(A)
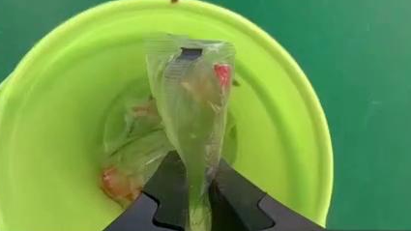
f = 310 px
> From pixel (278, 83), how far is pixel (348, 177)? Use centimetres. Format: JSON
{"answer_cm": 14.8}
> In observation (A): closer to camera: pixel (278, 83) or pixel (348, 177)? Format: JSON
{"answer": "pixel (278, 83)"}
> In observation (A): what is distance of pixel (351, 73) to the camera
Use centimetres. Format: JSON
{"answer_cm": 25.7}
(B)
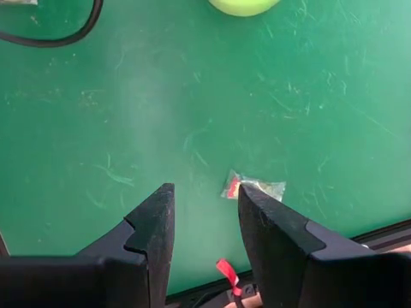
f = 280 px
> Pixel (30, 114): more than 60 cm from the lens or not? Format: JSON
{"answer": false}
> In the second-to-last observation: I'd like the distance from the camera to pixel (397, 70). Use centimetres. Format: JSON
{"answer_cm": 26.0}
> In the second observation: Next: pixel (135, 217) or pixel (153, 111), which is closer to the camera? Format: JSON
{"answer": "pixel (135, 217)"}
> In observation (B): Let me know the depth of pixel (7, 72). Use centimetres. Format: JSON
{"answer_cm": 32.2}
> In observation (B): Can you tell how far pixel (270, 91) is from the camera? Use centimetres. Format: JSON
{"answer_cm": 34.5}
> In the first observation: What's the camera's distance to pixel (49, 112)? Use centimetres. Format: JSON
{"answer_cm": 15.5}
